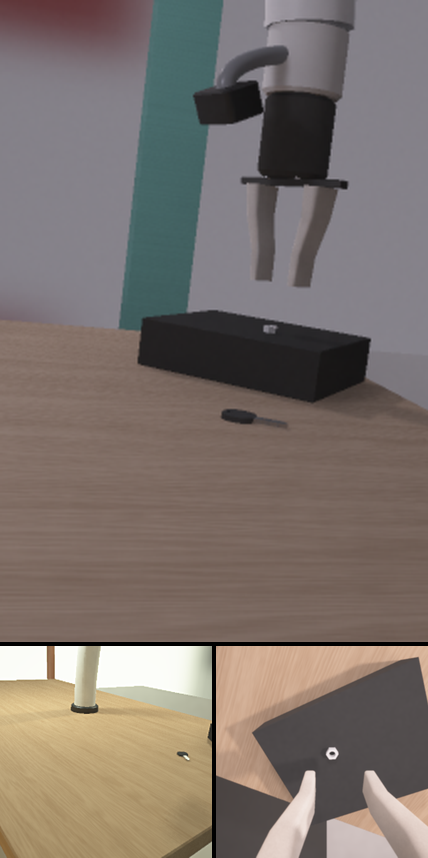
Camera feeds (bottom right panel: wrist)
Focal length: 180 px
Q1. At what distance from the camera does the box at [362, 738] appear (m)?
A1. 0.161 m

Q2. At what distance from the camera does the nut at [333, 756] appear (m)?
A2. 0.165 m

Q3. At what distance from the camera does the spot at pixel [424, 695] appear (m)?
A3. 0.144 m

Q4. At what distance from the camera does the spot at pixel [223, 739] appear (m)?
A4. 0.205 m

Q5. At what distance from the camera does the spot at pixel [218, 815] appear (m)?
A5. 0.568 m

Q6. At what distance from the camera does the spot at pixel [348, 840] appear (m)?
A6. 1.184 m

